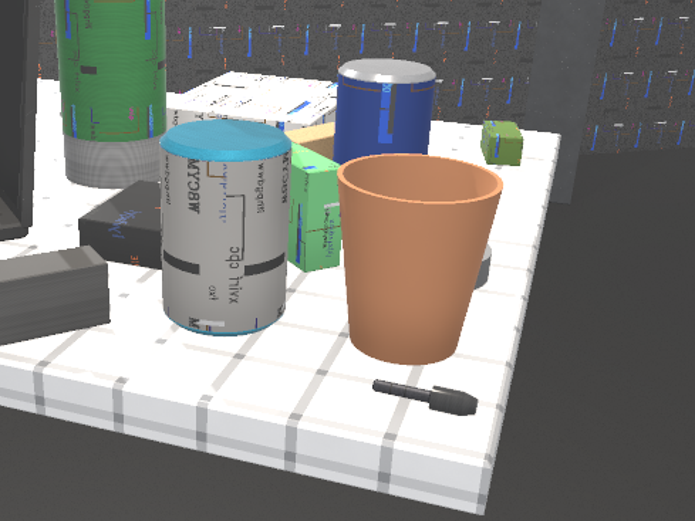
(1) The can at [225, 225] is how far from the camera?
Solution: About 49.4 cm.
(2) distance camera point [262, 166]
Solution: About 48.9 cm.
(3) Give the depth of the cup at [412, 250] relative to the camera.
Solution: About 47.2 cm.
(4) Along the viewing direction, how far away is point [93, 80]?
Solution: About 71.8 cm.
